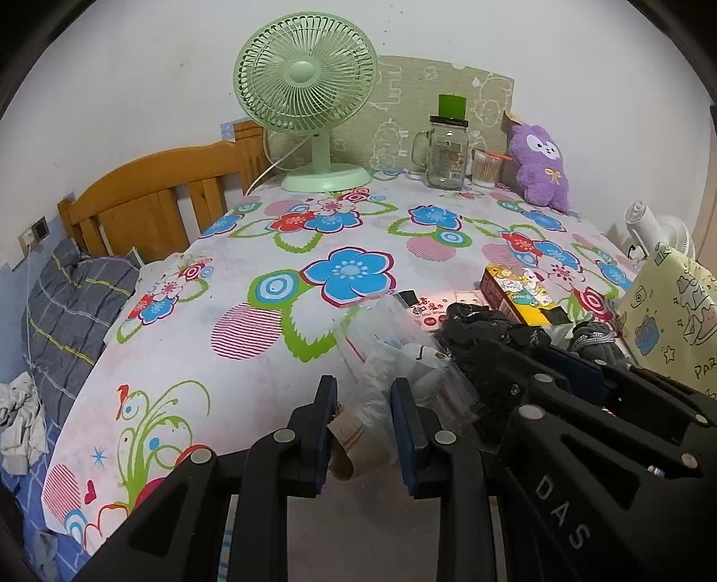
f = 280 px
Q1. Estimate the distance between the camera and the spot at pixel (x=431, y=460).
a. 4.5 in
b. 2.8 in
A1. b.

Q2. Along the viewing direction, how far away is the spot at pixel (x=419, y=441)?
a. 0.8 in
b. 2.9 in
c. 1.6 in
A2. b.

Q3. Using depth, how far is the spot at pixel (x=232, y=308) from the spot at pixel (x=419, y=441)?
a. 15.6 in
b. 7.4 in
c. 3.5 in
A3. b.

